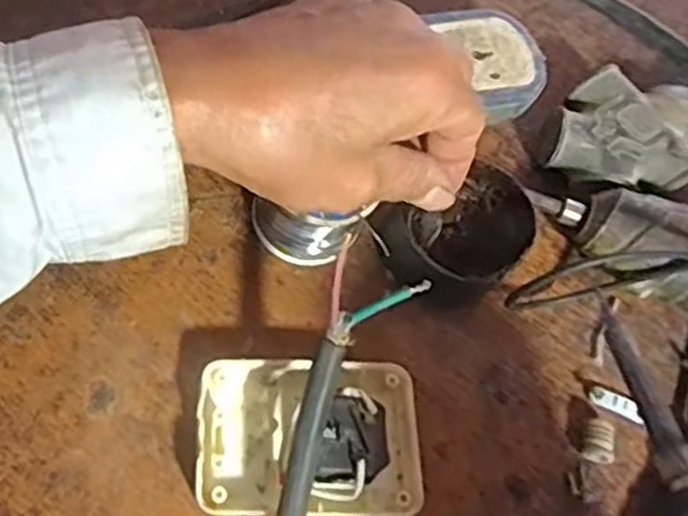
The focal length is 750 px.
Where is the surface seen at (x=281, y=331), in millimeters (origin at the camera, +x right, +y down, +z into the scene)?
(-29, 33, 342)

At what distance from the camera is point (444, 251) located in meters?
0.36

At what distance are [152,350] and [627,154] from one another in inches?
9.65

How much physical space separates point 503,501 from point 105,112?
230 mm

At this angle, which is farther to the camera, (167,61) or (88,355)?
(88,355)

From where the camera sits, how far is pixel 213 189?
36.1 centimetres

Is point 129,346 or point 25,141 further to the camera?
point 129,346

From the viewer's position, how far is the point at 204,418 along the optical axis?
0.31 meters

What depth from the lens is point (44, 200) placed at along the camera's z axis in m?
0.23

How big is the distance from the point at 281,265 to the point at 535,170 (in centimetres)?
14.3

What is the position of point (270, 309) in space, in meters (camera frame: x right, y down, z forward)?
(-0.034, 0.023, 0.345)

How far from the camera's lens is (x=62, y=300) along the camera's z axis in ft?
1.06

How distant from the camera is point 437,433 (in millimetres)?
344

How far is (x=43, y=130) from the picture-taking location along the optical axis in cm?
22.4

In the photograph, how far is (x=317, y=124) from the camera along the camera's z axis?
0.820 ft

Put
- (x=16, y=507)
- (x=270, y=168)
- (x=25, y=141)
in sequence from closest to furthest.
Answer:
(x=25, y=141)
(x=270, y=168)
(x=16, y=507)

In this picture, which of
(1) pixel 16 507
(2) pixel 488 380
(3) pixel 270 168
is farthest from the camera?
(2) pixel 488 380

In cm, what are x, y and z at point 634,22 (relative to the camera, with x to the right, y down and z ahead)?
(16.0, -13.4, 44.1)

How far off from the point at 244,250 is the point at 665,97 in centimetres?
22.8

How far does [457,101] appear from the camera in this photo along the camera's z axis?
27.0 centimetres

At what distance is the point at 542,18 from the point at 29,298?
0.33 metres

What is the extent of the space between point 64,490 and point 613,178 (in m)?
0.28
